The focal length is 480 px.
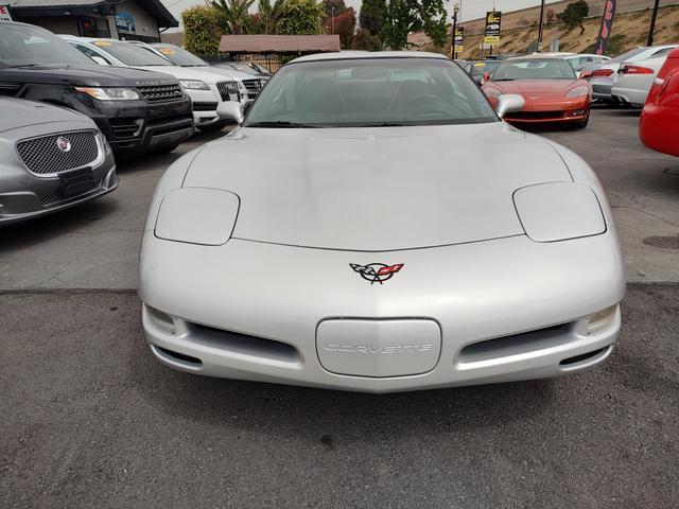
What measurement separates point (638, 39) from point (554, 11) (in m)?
31.6

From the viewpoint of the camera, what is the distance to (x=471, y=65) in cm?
1623

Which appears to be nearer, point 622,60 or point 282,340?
point 282,340

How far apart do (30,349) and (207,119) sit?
6191 mm

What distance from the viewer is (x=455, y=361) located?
4.62 ft

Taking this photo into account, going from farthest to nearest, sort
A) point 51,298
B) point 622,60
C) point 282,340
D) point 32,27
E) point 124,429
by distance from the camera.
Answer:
point 622,60
point 32,27
point 51,298
point 124,429
point 282,340

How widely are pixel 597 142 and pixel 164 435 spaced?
741 cm

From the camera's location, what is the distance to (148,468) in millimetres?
1533

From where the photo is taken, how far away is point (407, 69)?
2.93 meters

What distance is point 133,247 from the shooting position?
11.3ft

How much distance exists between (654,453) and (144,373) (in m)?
1.89

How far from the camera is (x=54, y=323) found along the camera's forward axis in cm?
244

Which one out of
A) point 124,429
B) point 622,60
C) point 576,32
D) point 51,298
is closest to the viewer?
point 124,429

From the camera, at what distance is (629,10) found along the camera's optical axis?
2368 inches

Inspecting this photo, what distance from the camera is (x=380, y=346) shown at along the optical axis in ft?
4.42

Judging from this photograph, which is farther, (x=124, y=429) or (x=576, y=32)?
(x=576, y=32)

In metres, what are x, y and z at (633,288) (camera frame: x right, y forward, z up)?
(1.63, 2.65, -0.19)

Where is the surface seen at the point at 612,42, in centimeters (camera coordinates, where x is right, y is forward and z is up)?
(2922, 5134, 2264)

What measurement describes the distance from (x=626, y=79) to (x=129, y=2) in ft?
74.7

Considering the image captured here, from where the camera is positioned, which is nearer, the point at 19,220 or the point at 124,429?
the point at 124,429

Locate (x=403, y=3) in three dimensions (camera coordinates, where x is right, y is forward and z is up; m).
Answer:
(5.73, 42.81, 22.38)

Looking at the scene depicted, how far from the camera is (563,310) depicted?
143 centimetres

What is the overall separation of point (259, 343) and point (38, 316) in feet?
5.47
